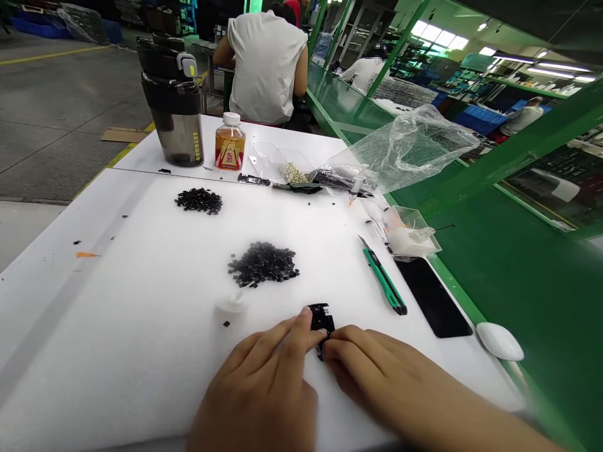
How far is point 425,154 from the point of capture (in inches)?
16.03

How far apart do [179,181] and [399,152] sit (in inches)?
14.31

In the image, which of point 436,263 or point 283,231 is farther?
point 436,263

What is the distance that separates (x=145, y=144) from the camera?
1.360 ft

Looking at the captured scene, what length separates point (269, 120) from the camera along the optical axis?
122.2 centimetres

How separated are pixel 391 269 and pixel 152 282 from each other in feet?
1.108

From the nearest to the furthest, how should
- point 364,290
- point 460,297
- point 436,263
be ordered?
point 364,290
point 460,297
point 436,263

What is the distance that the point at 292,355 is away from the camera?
6.19 inches

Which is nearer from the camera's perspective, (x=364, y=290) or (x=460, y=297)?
(x=364, y=290)

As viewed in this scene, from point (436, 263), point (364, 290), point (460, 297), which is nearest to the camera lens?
point (364, 290)

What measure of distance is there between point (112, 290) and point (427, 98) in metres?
2.522

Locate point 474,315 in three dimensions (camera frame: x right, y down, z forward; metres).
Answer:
(0.281, 0.193, 0.351)

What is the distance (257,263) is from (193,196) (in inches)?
7.24

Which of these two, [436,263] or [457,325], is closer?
[457,325]

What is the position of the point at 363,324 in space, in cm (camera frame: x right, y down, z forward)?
(7.4, 15.9, 24.7)

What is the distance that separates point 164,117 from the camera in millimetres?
311

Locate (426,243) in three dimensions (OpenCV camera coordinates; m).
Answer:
(0.219, 0.041, 0.372)

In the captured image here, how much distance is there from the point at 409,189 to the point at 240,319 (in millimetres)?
661

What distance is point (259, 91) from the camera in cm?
106.8

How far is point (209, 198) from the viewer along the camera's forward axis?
0.314 meters

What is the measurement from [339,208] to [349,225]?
56 millimetres

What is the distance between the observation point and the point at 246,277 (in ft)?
0.797

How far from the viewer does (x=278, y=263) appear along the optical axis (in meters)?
0.269
